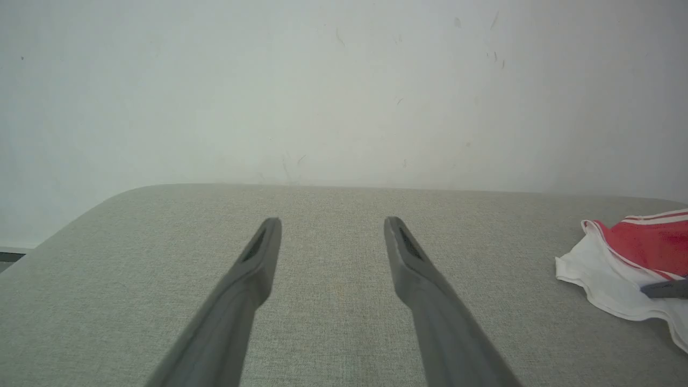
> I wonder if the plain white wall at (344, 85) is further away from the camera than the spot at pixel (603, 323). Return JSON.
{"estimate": true}
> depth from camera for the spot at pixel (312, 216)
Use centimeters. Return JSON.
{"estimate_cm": 35.5}
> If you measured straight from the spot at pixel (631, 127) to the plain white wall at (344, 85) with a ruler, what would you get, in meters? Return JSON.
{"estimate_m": 0.607}
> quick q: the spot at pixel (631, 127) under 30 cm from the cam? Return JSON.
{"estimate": false}
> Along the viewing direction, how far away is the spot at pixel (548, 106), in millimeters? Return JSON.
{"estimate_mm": 516}
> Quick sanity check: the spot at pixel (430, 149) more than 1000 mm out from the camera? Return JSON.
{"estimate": false}
